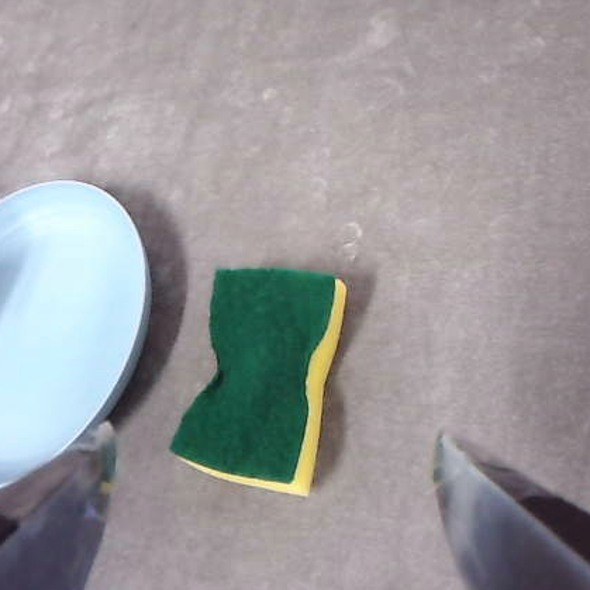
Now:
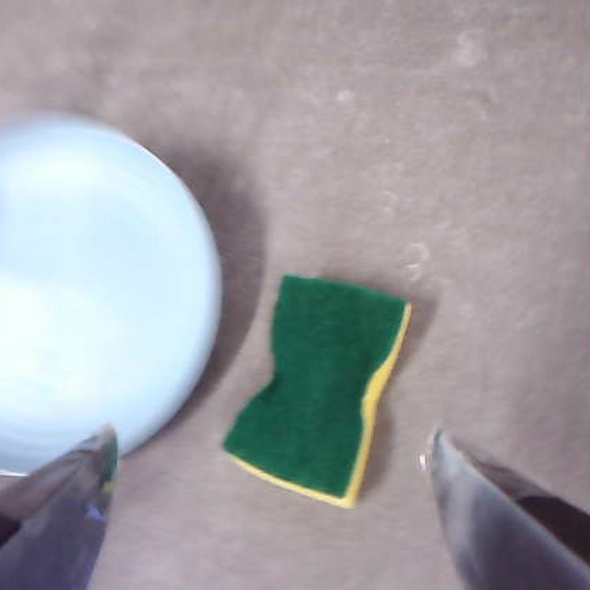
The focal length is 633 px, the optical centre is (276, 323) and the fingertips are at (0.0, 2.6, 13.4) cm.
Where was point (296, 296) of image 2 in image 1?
[229, 287]
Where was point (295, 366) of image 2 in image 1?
[233, 357]
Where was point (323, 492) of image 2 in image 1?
[270, 479]
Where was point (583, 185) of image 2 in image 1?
[504, 139]
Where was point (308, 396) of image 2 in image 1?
[248, 384]
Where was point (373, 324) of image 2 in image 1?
[306, 302]
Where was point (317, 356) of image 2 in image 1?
[253, 343]
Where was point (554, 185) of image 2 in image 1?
[476, 144]
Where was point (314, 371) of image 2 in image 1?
[252, 358]
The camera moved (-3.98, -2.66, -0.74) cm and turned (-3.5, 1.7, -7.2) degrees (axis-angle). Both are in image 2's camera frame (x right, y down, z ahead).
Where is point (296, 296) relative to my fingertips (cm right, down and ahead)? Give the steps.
In image 1: (229, 287)
Lens distortion: small
Corrected for the turn = (229, 287) rotated by (3.5, -1.7, 7.2) degrees = (217, 241)
Parallax in x = 217 - 296 = -79 px
Pixels from centre = 217 - 276 = -59 px
Depth = (focal length · move right - pixels from centre · move ahead) / parallax = (633 · (-3.98) - (-59) · (-0.74)) / (-79) = (-2519.34 - 43.66) / (-79) = -2563 / (-79) = 32.4 cm
Right of the camera = (x - centre x) · depth / focal length = (296 - 276) · 32.4 / 633 = 1.0 cm
Down from the camera = (y - centre y) · depth / focal length = (296 - 323) · 32.4 / 633 = -1.4 cm
Offset = (right, down, depth) - fingertips = (1.0, -1.4, 32.4) - (0.0, 2.6, 13.4) = (1.0, -4.0, 19.0) cm
Between the fingers? no
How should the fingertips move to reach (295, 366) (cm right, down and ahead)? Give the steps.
In image 1: (233, 357)
Lens distortion: small
Corrected for the turn = (233, 357) rotated by (3.5, -1.7, 7.2) degrees = (213, 312)
Parallax in x = 213 - 295 = -82 px
Pixels from centre = 213 - 276 = -63 px
Depth = (focal length · move right - pixels from centre · move ahead) / parallax = (633 · (-3.98) - (-63) · (-0.74)) / (-82) = (-2519.34 - 46.62) / (-82) = -2565.96 / (-82) = 31.3 cm
Right of the camera = (x - centre x) · depth / focal length = (295 - 276) · 31.3 / 633 = 0.9 cm
Down from the camera = (y - centre y) · depth / focal length = (366 - 323) · 31.3 / 633 = 2.1 cm
Offset = (right, down, depth) - fingertips = (0.9, 2.1, 31.3) - (0.0, 2.6, 13.4) = (0.9, -0.5, 17.9) cm
Between the fingers? no
